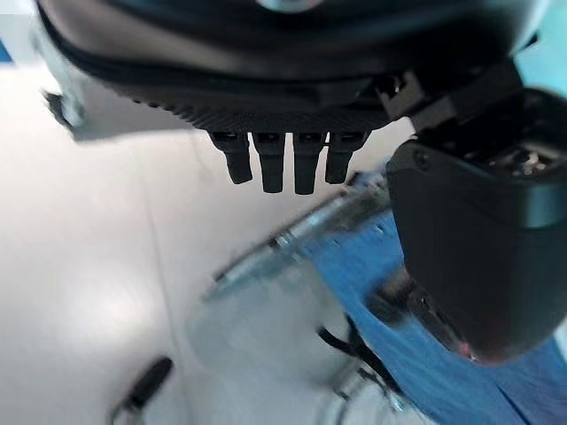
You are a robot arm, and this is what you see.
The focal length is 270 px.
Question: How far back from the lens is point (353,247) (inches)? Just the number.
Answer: 17.3

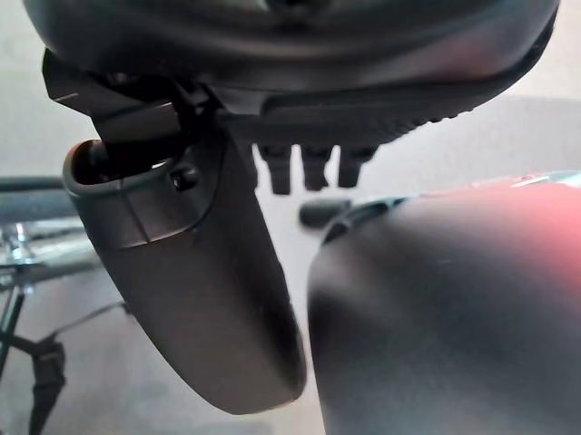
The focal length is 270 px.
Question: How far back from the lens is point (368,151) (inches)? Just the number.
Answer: 4.6

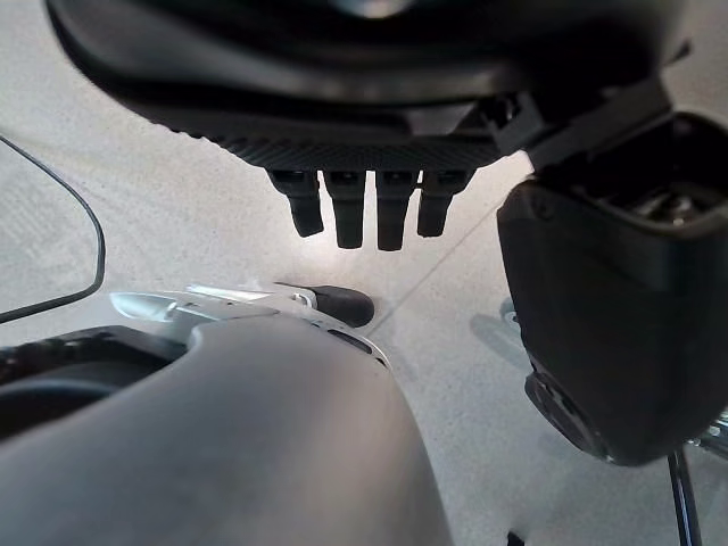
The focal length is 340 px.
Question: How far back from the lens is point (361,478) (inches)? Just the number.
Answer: 4.1

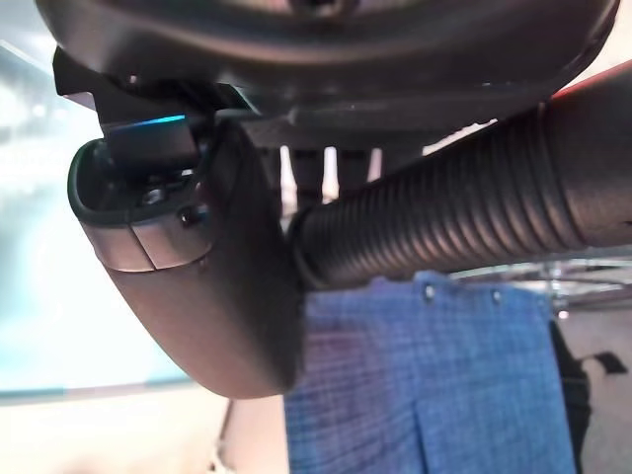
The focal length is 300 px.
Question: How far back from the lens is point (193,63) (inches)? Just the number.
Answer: 1.9

